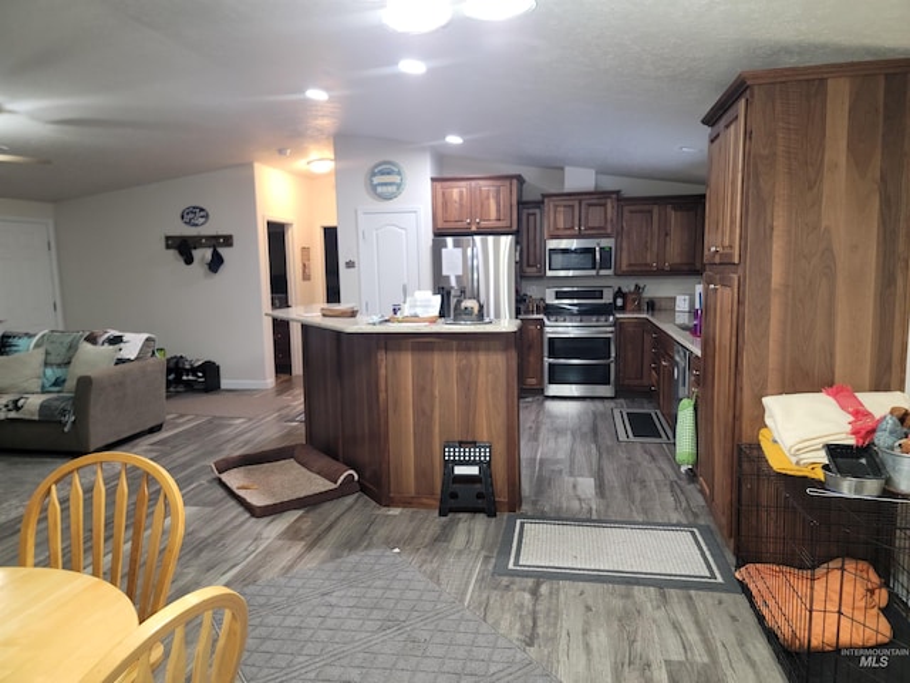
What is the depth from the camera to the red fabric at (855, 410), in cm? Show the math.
Edges: (835, 384), (870, 443)
Actual span across the view ~ 25.2 cm
Apparent span = sqrt((870 - 835)**2 + (443 - 384)**2) = 69 px
Focal length ~ 620 px
Depth = focal length * actual span / apparent span = 620 * 25.2 / 69 = 226.4 cm
